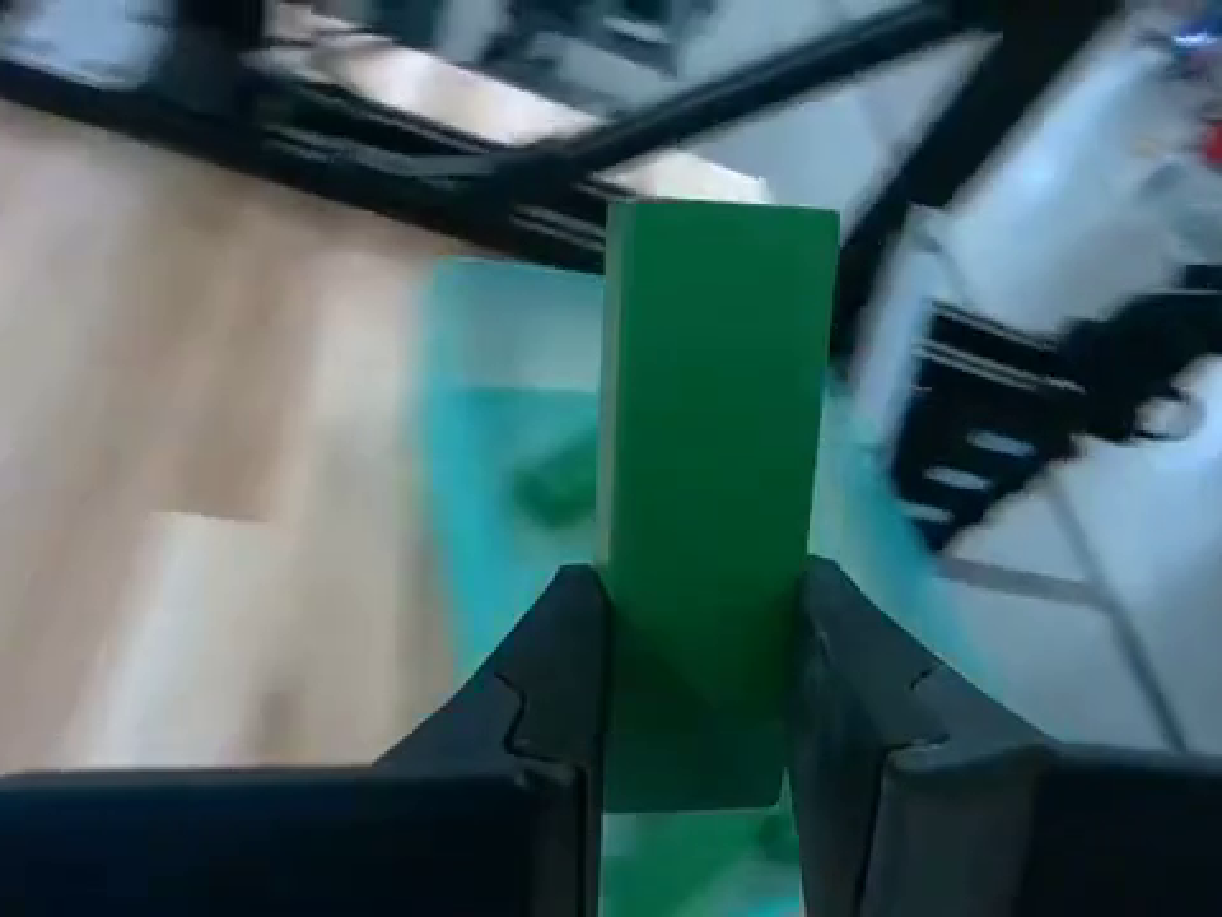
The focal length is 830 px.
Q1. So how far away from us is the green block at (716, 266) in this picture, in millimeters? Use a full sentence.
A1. Seen from the camera, the green block at (716, 266) lies at a depth of 90 mm.

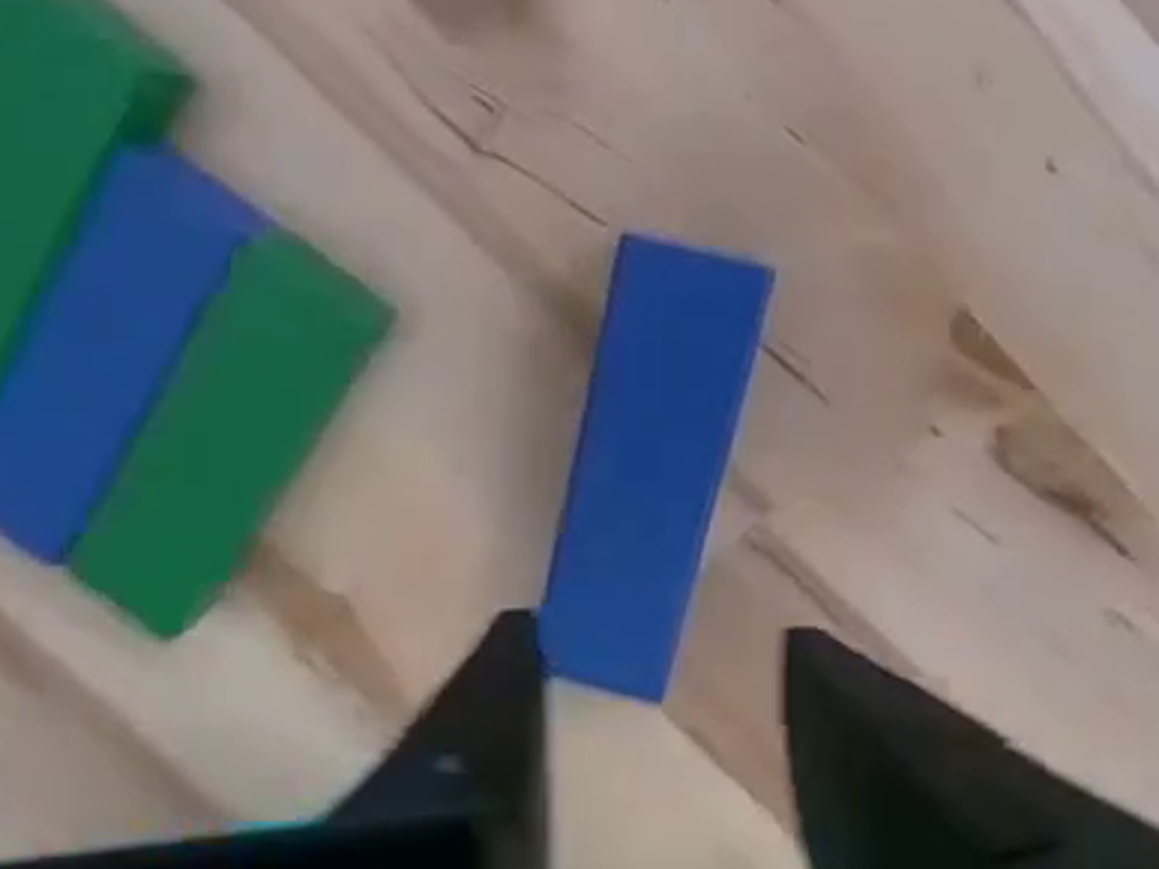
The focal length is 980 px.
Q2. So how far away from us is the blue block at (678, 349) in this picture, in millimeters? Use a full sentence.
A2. Seen from the camera, the blue block at (678, 349) lies at a depth of 148 mm.

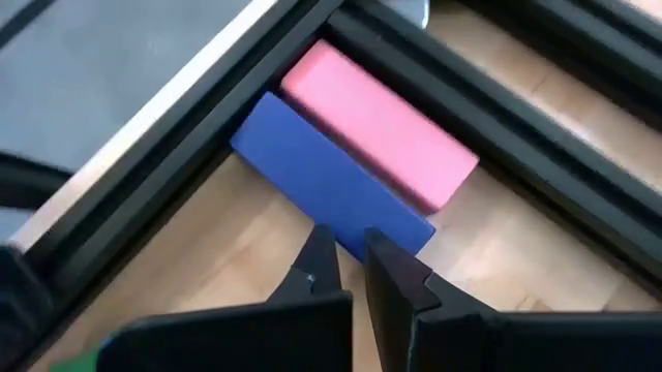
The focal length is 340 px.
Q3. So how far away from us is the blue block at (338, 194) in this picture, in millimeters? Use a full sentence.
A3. Seen from the camera, the blue block at (338, 194) lies at a depth of 109 mm.

